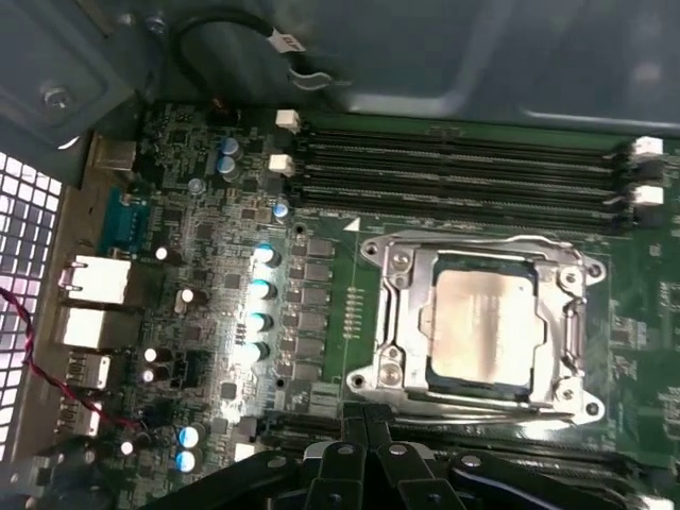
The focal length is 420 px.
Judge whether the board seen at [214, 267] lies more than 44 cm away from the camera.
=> No
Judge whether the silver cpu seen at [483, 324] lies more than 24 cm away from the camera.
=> No
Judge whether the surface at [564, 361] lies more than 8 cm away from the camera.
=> Yes
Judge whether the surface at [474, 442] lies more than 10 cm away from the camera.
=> Yes
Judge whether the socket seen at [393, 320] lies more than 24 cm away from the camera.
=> No
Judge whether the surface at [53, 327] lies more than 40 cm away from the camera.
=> No
